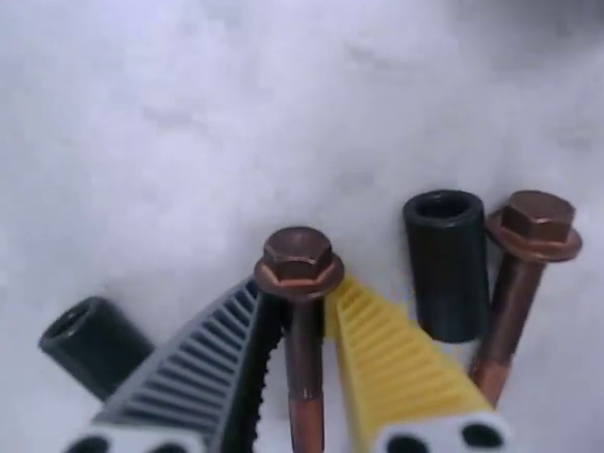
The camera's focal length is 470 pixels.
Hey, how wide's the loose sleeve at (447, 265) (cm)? About 1.7 cm.
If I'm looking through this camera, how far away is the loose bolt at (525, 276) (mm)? Approximately 113 mm.
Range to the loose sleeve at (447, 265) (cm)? Close to 10.6 cm.
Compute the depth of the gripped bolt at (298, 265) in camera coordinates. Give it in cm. That's 9.8 cm.
